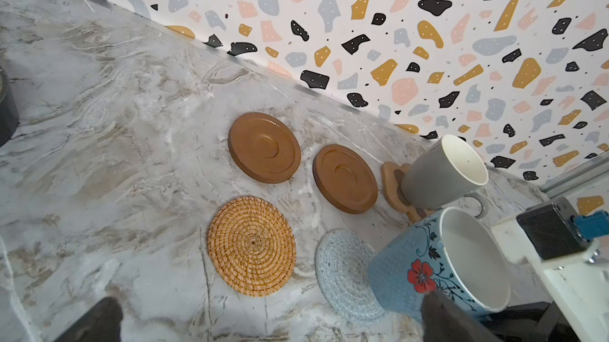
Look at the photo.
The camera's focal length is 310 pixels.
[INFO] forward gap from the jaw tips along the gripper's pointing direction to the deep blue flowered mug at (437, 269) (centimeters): 11.6
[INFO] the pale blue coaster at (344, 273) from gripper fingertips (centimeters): 31.2
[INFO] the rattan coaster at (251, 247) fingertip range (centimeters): 26.1
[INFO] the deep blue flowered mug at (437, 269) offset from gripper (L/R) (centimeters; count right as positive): +13.9
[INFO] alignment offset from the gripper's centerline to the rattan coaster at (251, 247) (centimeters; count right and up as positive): [-1.7, -16.8]
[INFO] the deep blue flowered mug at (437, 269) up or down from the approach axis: down
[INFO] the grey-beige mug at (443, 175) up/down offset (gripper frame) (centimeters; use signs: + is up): -14.5
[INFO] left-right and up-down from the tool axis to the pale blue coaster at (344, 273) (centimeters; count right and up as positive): [+9.5, -21.5]
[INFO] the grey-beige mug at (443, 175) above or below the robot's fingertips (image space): above
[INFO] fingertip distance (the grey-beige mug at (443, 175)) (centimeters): 41.6
